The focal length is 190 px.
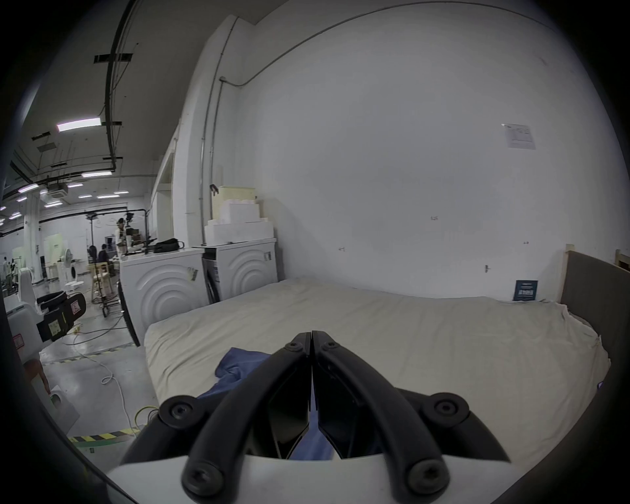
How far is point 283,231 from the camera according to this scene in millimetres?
1707

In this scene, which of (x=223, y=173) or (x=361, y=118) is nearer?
(x=361, y=118)

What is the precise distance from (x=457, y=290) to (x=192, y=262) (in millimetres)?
1651

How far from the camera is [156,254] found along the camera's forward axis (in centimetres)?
93.1

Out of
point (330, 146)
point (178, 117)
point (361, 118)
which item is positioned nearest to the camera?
point (361, 118)

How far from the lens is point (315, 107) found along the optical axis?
4.262 ft

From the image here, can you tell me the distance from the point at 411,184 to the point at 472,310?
2.607 ft

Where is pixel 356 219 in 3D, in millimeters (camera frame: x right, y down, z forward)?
(283, -232, 1260)

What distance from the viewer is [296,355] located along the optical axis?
3.08 inches

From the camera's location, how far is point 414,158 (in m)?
0.95

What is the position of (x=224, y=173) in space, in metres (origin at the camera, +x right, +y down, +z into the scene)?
(-1.128, -0.986, 2.008)

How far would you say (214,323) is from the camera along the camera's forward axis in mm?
779

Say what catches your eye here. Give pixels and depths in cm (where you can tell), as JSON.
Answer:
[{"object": "shirt", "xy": [238, 367], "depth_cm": 47.5}, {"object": "grey headboard", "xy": [594, 300]}]

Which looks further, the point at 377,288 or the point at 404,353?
the point at 377,288

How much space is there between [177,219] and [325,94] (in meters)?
2.22

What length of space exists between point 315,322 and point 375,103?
145.6cm

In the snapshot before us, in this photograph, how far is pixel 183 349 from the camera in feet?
1.80

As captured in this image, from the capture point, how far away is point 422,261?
102.1cm
